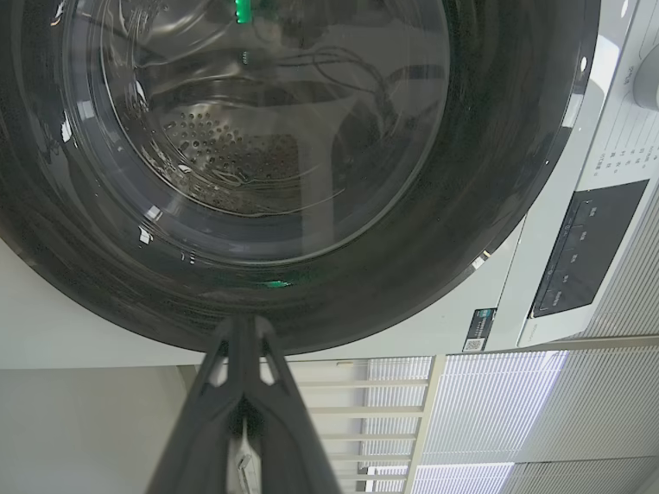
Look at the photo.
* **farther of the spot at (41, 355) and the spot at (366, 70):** the spot at (41, 355)
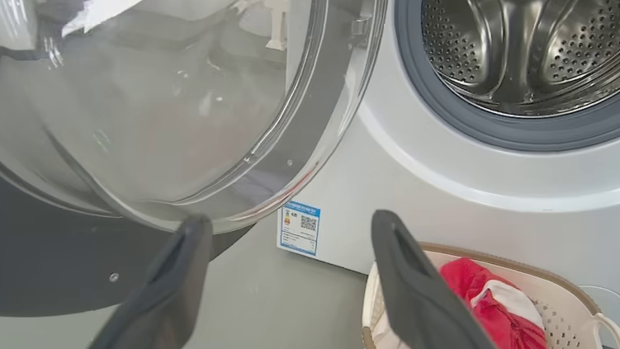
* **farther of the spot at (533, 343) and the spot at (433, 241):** the spot at (433, 241)
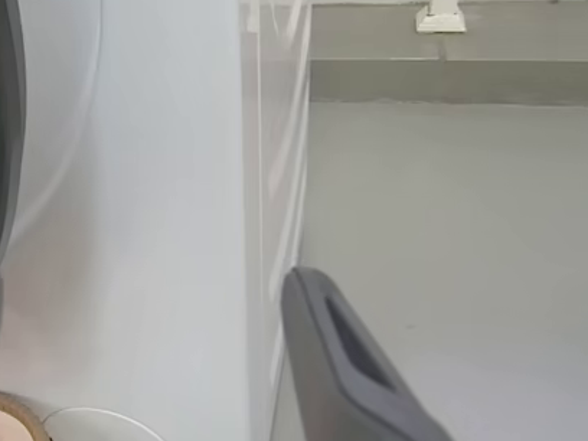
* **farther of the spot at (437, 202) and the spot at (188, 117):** the spot at (437, 202)
